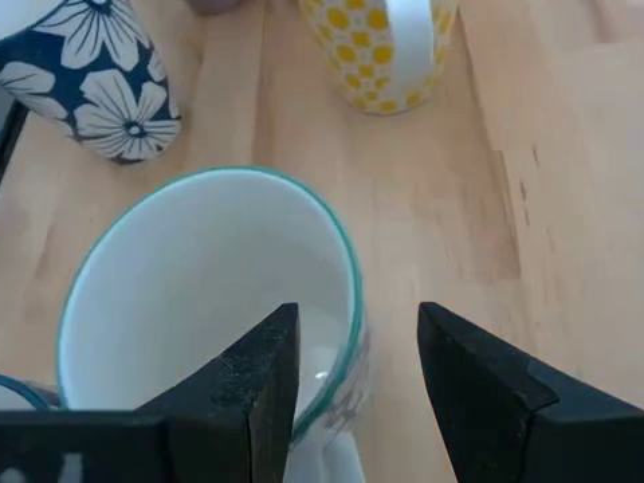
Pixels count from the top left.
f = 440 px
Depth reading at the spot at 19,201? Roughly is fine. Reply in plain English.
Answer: The camera sees the spot at 19,201 at a depth of 12 inches.
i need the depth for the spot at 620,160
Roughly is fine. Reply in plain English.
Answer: The depth of the spot at 620,160 is 9 inches.
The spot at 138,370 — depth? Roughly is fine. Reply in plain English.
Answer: The camera is separated from the spot at 138,370 by 5 inches.
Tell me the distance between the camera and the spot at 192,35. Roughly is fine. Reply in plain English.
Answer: The spot at 192,35 has a depth from the camera of 13 inches.
